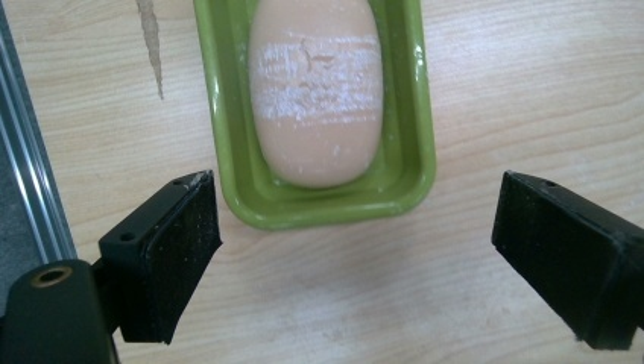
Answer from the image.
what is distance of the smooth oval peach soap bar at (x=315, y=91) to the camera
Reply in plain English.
Estimated at 14cm.
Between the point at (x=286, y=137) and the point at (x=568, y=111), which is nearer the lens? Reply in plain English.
Closer: the point at (x=286, y=137)
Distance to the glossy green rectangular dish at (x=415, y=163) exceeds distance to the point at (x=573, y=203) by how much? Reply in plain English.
It's 7cm deeper.
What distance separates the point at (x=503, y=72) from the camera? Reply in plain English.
Close to 17cm.
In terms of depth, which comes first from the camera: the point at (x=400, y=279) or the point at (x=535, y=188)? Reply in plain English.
The point at (x=535, y=188) is nearer the lens.
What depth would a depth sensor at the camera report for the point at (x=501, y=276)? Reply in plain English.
Close to 18cm.
